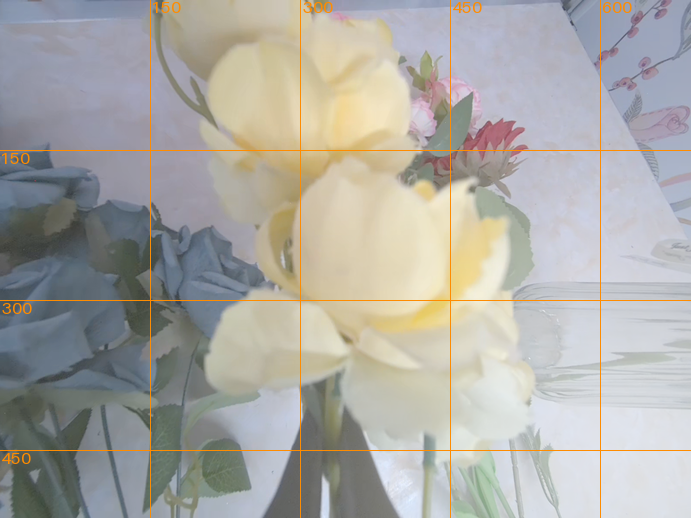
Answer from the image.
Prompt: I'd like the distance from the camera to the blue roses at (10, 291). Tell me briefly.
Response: Somewhere near 10.2 cm.

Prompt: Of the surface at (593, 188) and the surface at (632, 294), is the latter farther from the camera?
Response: no

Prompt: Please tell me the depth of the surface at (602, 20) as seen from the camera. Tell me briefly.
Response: Depth: 51.3 cm.

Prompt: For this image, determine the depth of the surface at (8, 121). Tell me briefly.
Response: About 20.3 cm from the camera.

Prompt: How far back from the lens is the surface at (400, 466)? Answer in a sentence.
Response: I'd say 23.8 cm.

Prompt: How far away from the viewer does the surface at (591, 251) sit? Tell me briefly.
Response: Around 37.4 cm.

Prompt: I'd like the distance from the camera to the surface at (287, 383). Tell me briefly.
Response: About 6.7 cm from the camera.

